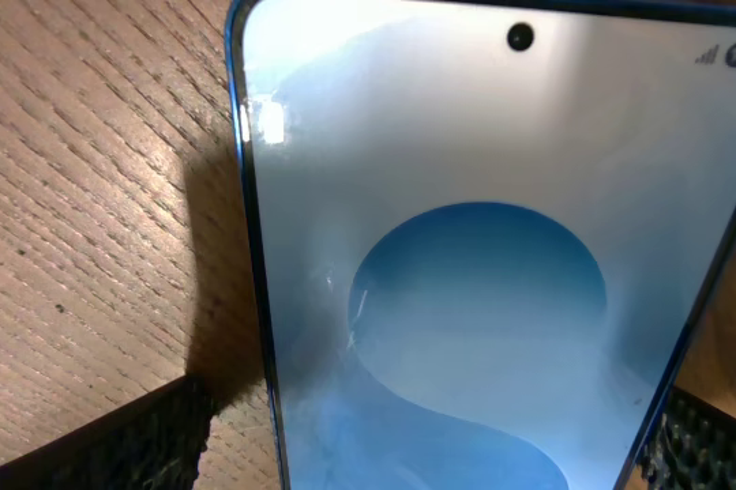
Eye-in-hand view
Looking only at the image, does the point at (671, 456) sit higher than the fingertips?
No.
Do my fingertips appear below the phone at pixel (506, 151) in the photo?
Yes.
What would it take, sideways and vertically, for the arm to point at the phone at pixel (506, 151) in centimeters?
To face the phone at pixel (506, 151) head-on, the hand should translate 1.2 cm right and 5.6 cm up.
